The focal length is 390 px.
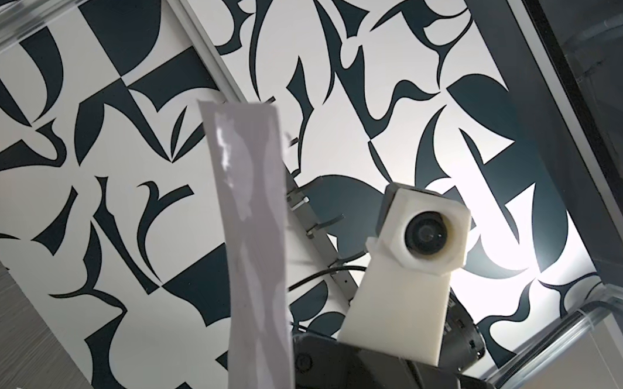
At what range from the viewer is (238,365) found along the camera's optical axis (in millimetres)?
92

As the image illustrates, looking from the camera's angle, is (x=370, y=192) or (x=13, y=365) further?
(x=370, y=192)

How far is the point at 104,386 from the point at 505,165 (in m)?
0.866

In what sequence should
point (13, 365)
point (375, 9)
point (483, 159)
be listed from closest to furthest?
point (13, 365) → point (375, 9) → point (483, 159)

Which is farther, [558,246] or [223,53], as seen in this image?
[558,246]

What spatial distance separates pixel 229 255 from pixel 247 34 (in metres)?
0.696

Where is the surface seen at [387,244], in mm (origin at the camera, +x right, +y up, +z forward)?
(32, -20, 168)

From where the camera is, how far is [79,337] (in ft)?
2.193

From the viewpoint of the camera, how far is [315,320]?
30.10 inches

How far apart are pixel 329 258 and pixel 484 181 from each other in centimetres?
34.9

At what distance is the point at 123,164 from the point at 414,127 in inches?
21.61

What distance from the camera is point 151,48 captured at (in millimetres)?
679

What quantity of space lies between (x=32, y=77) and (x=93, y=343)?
448mm

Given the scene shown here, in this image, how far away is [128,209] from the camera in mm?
680

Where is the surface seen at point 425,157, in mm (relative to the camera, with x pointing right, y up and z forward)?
(222, 69, 791)

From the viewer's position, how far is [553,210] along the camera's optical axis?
0.856 metres

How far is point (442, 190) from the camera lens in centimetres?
80.2

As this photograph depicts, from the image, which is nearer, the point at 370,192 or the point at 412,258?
the point at 412,258

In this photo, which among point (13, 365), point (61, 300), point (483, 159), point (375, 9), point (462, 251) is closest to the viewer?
point (462, 251)

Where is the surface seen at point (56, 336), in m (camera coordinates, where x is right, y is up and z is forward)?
(-0.451, -0.235, 0.658)

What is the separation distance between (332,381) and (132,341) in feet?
2.132

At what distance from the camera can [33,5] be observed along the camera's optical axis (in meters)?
0.621

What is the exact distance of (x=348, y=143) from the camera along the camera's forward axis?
2.489 ft
